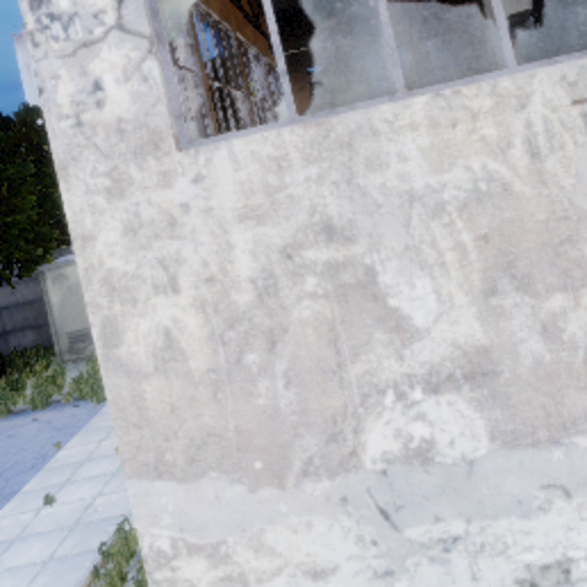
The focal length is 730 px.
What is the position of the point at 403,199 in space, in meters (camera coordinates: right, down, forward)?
(0.88, -0.77, 5.71)

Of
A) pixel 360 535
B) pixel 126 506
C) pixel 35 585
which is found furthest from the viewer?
pixel 126 506

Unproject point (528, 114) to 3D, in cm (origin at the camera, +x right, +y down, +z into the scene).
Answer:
(186, -141, 547)

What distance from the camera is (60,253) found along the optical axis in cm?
3025

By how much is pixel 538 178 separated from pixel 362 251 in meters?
1.51

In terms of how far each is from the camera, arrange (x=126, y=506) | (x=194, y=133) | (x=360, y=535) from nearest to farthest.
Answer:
(x=360, y=535) < (x=194, y=133) < (x=126, y=506)

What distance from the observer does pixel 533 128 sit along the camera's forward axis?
5.49 meters

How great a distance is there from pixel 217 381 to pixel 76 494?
979 centimetres

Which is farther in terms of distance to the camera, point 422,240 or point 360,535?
point 360,535

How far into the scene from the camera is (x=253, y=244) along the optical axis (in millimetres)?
5915

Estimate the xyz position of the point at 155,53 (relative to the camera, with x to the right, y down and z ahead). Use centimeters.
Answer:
(-111, -195, 571)

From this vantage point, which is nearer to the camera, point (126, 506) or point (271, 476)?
point (271, 476)

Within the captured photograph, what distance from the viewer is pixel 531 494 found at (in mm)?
6097

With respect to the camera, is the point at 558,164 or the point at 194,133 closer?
the point at 558,164

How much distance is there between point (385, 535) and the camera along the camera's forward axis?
628 cm

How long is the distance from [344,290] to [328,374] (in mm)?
680

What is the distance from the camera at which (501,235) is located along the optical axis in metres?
5.70

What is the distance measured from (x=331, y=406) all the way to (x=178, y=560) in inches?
68.1

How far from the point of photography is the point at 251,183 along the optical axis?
19.1ft

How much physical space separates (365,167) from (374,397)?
182 centimetres

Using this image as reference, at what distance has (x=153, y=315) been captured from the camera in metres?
6.11

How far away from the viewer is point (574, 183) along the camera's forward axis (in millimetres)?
5548

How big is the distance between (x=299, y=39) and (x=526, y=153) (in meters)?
15.9
